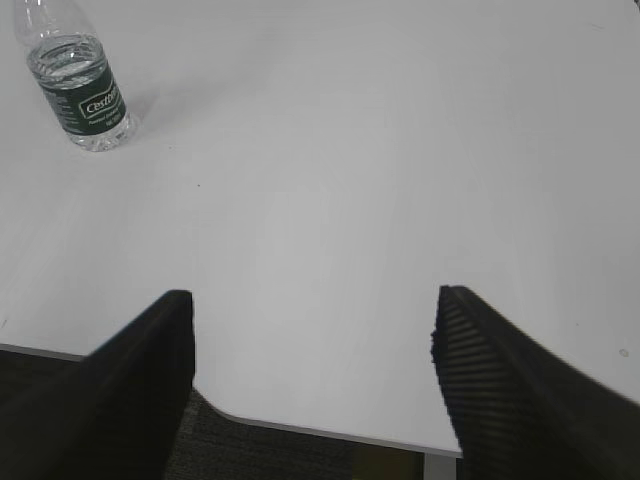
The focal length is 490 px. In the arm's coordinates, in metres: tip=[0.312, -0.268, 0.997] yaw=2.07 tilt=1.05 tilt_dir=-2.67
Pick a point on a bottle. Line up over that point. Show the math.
Bottle: at (67, 64)
Spot straight below the gripper: (298, 475)
Offset right in the image ≈ -0.185 m
Offset up in the image ≈ 0.284 m
Image right, in the arm's axes = (cos(yaw), sin(yaw)) = (cos(2.07), sin(2.07)) = (-0.479, 0.878)
Image up, in the arm's axes = (-sin(yaw), cos(yaw)) = (-0.878, -0.479)
Move = offset right × image right + offset up × image up = -0.185 × (-0.479, 0.878) + 0.284 × (-0.878, -0.479) = (-0.161, -0.298) m
New position = tip + move = (0.312, -0.268) + (-0.161, -0.298) = (0.151, -0.566) m
Distance to move = √((-0.161)² + (-0.298)²) = 0.339 m
Lined up already (within 0.02 m)? 0.339 ≥ 0.02, so no
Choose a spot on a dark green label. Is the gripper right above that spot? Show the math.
Dark green label: at (90, 109)
Spot straight below the gripper: (298, 475)
Offset right in the image ≈ -0.178 m
Offset up in the image ≈ 0.278 m
Image right, in the arm's axes = (cos(yaw), sin(yaw)) = (cos(2.07), sin(2.07)) = (-0.479, 0.878)
Image up, in the arm's axes = (-sin(yaw), cos(yaw)) = (-0.878, -0.479)
Move = offset right × image right + offset up × image up = -0.178 × (-0.479, 0.878) + 0.278 × (-0.878, -0.479) = (-0.159, -0.289) m
New position = tip + move = (0.312, -0.268) + (-0.159, -0.289) = (0.153, -0.557) m
Distance to move = √((-0.159)² + (-0.289)²) = 0.330 m
Lined up (within 0.02 m)? 0.330 ≥ 0.02, so no
